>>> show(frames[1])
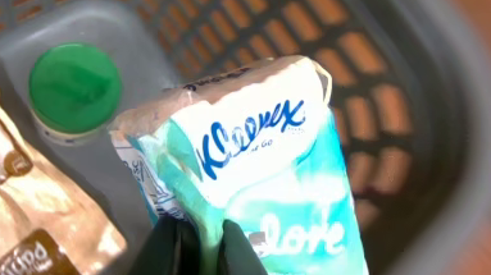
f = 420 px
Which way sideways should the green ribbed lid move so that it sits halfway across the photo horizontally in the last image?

right

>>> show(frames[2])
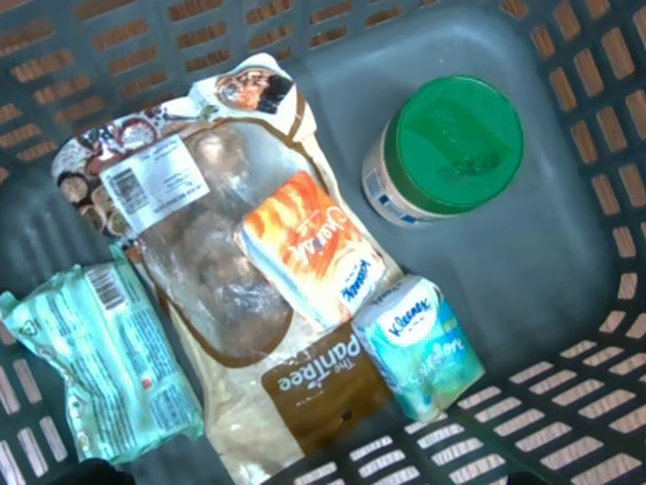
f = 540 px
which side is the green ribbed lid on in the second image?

right

